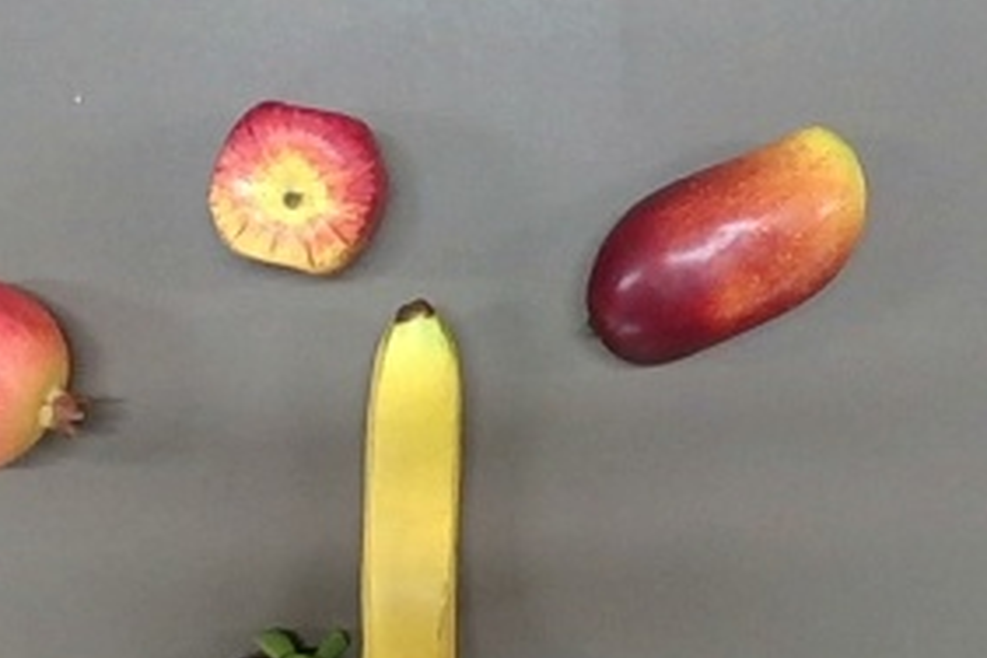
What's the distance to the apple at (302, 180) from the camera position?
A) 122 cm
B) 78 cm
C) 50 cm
C
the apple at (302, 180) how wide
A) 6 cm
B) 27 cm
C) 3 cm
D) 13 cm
A
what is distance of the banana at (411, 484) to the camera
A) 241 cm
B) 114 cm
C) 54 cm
C
